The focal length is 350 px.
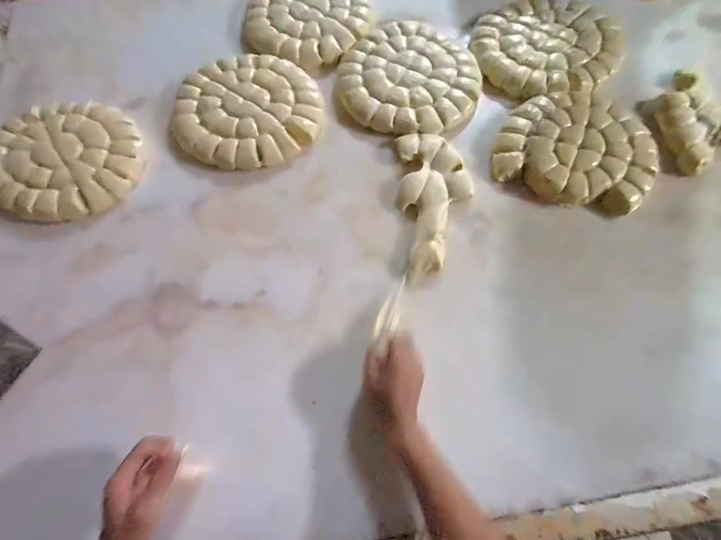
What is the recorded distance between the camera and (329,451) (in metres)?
0.473

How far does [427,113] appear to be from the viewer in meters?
0.626

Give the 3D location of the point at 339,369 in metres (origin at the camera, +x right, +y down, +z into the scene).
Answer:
(-0.029, 0.143, 0.504)

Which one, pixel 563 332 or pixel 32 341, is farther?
pixel 563 332

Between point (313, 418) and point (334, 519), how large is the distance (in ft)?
0.410

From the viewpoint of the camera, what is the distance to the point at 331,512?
446 millimetres

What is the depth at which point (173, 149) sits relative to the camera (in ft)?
2.085

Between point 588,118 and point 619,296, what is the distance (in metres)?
0.311

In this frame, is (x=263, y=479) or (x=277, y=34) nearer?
(x=263, y=479)

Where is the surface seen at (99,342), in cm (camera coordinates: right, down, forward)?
(-39.2, 11.0, 54.1)

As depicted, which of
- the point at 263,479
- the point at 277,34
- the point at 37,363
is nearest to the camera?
the point at 263,479

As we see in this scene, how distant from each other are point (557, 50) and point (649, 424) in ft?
2.162

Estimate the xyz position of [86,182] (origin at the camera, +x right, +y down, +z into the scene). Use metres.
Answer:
(-0.451, -0.143, 0.601)

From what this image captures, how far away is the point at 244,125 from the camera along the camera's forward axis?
640mm

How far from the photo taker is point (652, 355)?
541 millimetres

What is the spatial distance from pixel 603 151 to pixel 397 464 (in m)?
0.577

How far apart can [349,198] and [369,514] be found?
1.549ft

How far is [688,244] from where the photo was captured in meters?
0.535

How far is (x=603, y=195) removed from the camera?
56.5cm

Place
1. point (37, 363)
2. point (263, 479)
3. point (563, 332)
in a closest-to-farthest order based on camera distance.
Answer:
point (263, 479), point (37, 363), point (563, 332)

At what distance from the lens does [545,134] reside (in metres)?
0.595

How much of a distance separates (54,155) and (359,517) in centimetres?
73.6

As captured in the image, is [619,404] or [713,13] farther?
[713,13]
